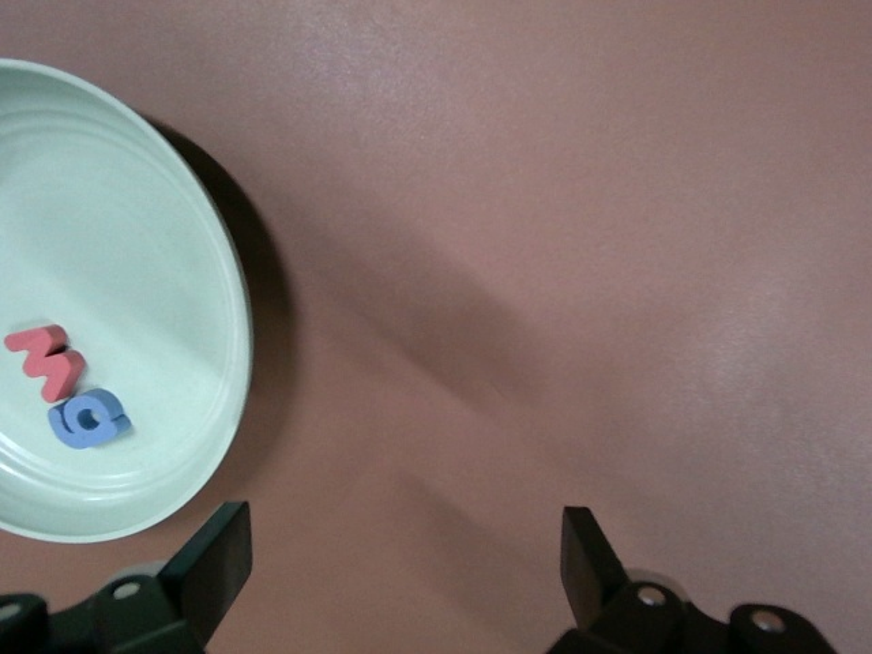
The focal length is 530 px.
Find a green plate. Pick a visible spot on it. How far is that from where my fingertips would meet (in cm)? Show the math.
Where the fingertips would meet: pixel (407, 532), depth ~ 16.4 cm
Green plate: pixel (165, 245), depth ~ 22.3 cm
Forward = object depth - fingertip depth = 22.3 - 16.4 = 5.9 cm
Right of the fingertips ~ -10.7 cm
Down from the fingertips ~ -9.9 cm
Distance = sqrt(forward**2 + right**2 + down**2) = sqrt(5.9**2 + (-10.7)**2 + (-9.9)**2) = 15.7 cm
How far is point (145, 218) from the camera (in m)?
0.222
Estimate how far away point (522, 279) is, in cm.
20.8
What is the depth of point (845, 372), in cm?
19.7
